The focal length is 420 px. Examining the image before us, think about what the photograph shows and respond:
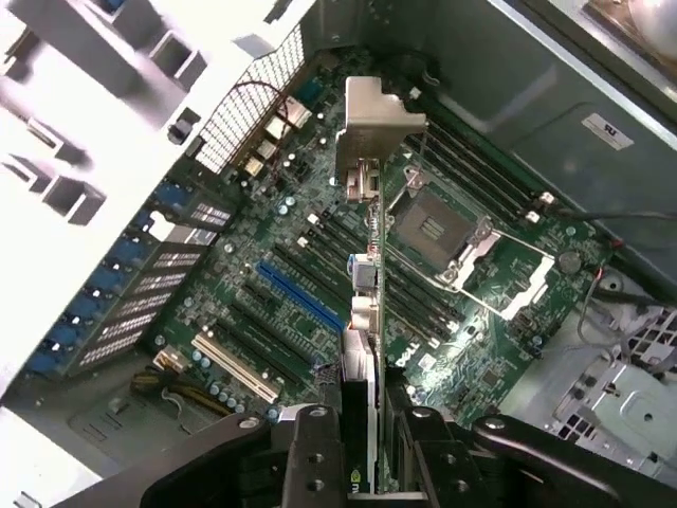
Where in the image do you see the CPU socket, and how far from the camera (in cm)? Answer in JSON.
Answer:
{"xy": [435, 229], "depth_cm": 36.0}

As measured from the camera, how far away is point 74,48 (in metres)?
0.292

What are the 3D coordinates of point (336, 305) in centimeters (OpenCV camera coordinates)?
(0.0, 4.0, 35.9)

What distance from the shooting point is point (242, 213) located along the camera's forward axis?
0.357 meters

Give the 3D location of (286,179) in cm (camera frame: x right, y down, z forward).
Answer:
(-4.4, -6.8, 35.8)

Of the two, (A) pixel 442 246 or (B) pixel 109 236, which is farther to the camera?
(A) pixel 442 246

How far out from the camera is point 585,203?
1.133 ft

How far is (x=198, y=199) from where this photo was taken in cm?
25.9

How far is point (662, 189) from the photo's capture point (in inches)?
10.37

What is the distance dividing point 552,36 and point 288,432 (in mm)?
229

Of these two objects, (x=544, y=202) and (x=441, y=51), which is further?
(x=544, y=202)

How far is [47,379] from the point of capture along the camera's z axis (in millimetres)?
252

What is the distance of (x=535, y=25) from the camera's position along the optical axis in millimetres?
213

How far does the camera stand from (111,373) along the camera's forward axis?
11.92 inches

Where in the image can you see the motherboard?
(498, 307)

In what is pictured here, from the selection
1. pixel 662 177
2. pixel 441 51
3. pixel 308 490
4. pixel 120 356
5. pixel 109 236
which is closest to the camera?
pixel 308 490

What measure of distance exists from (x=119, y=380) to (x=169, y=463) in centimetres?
25.6

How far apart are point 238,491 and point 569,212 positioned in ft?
1.095

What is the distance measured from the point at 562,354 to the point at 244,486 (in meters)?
0.359

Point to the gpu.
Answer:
(362, 286)
